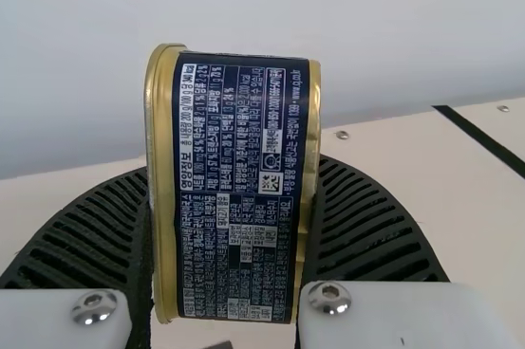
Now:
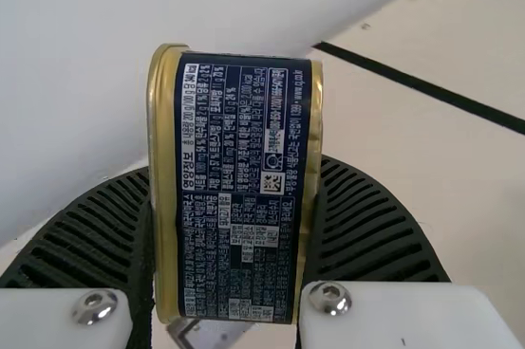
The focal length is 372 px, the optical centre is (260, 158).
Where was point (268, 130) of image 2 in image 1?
moved
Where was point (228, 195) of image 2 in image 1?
moved
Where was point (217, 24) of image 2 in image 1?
[340, 41]
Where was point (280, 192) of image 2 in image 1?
moved
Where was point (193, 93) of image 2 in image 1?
moved
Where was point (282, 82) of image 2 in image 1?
moved
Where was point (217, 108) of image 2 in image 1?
moved
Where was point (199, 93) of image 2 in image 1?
moved
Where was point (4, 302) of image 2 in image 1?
on the gripper
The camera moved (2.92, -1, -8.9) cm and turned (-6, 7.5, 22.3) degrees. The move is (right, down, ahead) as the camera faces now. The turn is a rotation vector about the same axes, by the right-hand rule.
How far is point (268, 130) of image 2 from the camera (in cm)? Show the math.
In image 1: it moved, so can't triangulate
Depth ≈ 10.0 cm
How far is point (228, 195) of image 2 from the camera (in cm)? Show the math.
In image 1: it moved, so can't triangulate
Depth ≈ 10.4 cm
